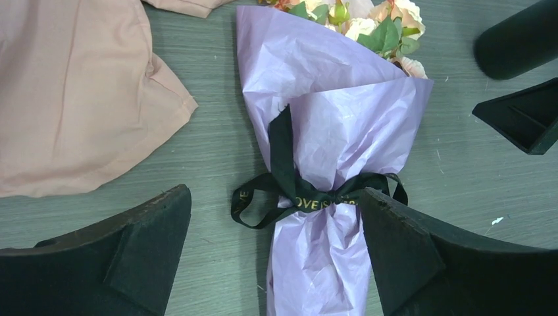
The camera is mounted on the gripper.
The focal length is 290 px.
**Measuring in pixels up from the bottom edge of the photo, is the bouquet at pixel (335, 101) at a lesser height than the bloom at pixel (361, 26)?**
Yes.

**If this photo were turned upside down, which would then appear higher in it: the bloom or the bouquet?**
The bouquet.

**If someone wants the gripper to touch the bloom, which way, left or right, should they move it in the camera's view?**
Right.

